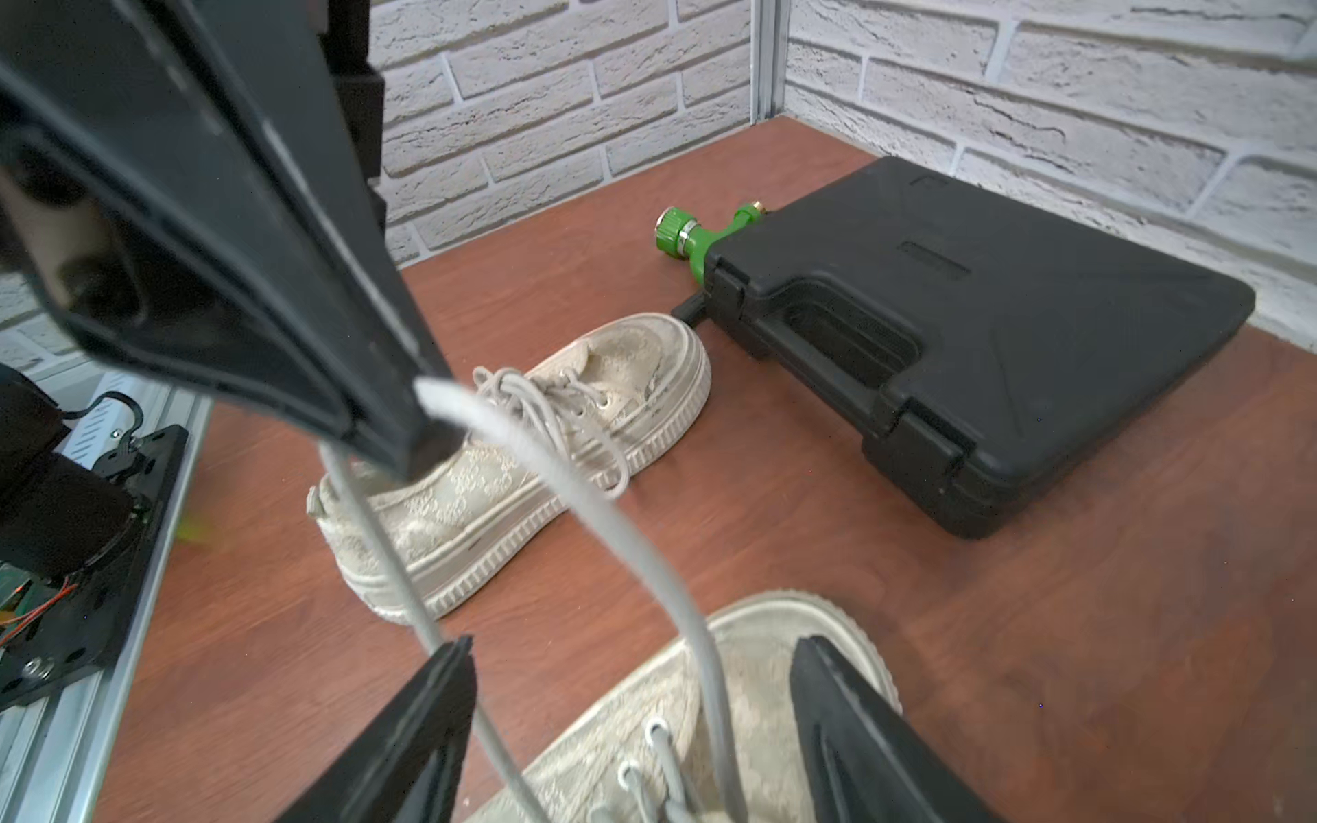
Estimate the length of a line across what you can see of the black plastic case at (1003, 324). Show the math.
Physical size ≈ 22.6 cm
Edges: (843, 179), (1119, 428)
Size in the image = √((1119 - 843)² + (428 - 179)²) = 372 px
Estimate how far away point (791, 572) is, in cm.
23.8
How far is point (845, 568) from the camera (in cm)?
23.3
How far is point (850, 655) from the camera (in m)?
0.17
